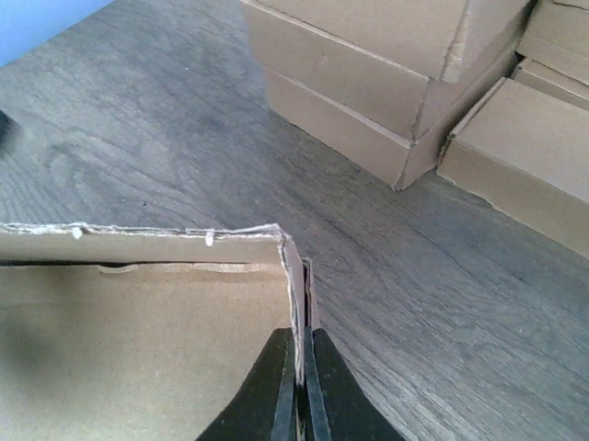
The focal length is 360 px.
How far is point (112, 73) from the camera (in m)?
0.476
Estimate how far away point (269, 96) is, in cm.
39.4
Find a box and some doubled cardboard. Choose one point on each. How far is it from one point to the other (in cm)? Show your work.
Box: pixel (518, 152), depth ~ 28.9 cm
Doubled cardboard: pixel (434, 37), depth ~ 21.4 cm
Difference across the image ~ 11.2 cm
Depth difference = 28.9 - 21.4 = 7.5 cm
Straight-line distance = sqrt(difference across the image**2 + depth difference**2) = sqrt(11.2**2 + 7.5**2) = 13.5 cm
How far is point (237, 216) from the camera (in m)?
0.345
